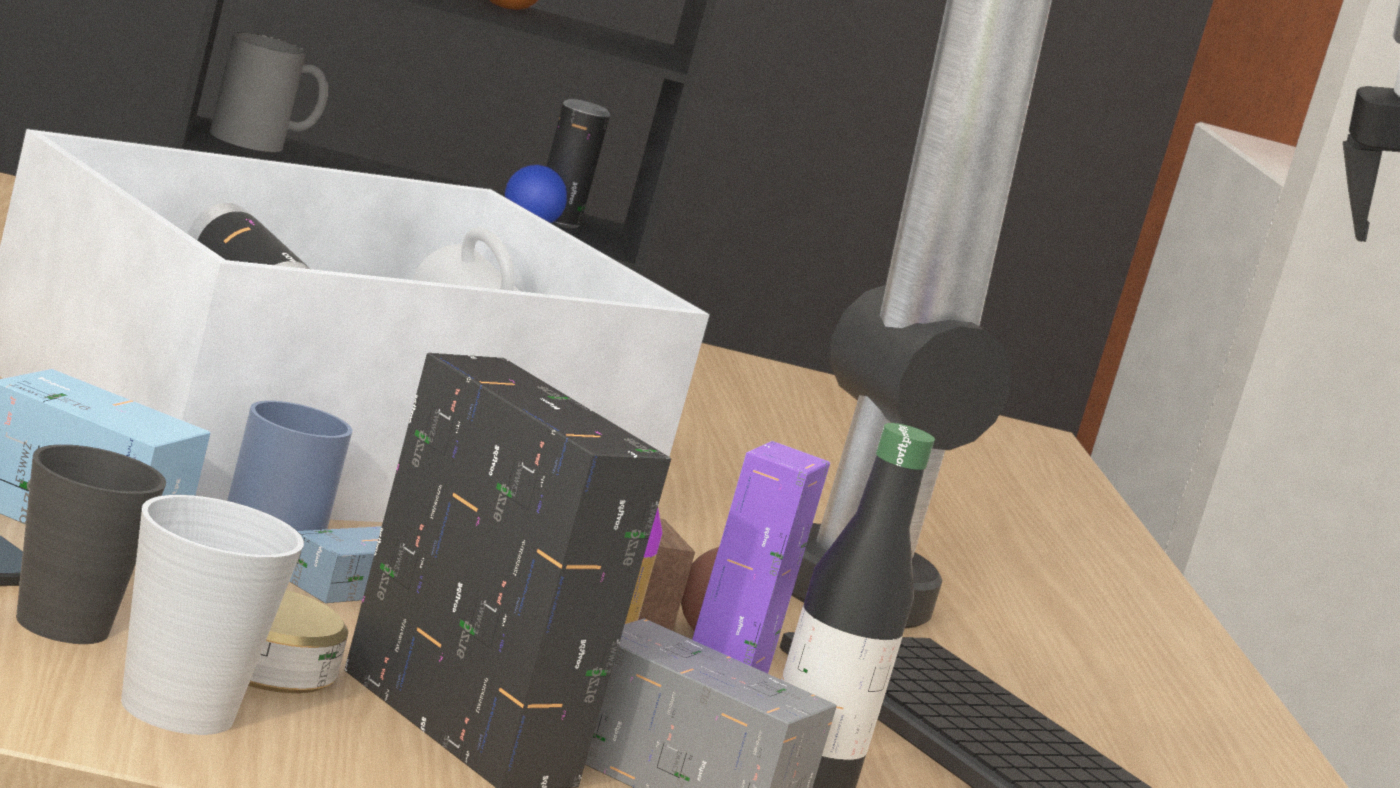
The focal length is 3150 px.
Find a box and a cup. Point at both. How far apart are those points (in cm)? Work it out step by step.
Box: pixel (761, 553), depth ≈ 182.0 cm
Cup: pixel (81, 539), depth ≈ 174.6 cm
Gap across the image ≈ 37.9 cm
Depth gap = 182.0 - 174.6 = 7.4 cm
Total distance = √(gap across the image² + depth gap²) = √(37.9² + 7.4²) = 38.6 cm
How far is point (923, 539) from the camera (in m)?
2.482
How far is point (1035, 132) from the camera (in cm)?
479.0
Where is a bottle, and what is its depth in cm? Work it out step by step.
Position in the image: (861, 605)
Edges: (808, 590), (906, 620)
Span in the image = √((906 - 808)² + (620 - 590)²) = 102 px
Real span ≈ 5.8 cm
Distance = focal length · real span / span in the image = 3150 · 5.8 / 102 = 179.1 cm
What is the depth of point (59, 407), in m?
1.921
